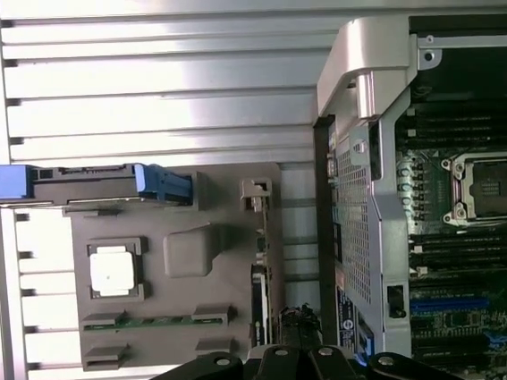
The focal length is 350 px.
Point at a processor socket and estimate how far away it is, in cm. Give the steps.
Pixel: (493, 181)
Edge pixels: (489, 153), (491, 225)
Apparent size = √((491 - 489)² + (225 - 153)²) = 72 px
True size ≈ 7.4 cm
Depth = focal length · true size / apparent size = 350 · 7.4 / 72 = 36.0 cm
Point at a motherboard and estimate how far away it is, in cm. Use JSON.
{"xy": [483, 164], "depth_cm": 35.6}
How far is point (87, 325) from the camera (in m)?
0.35
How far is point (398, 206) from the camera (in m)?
0.21
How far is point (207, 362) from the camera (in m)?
0.10
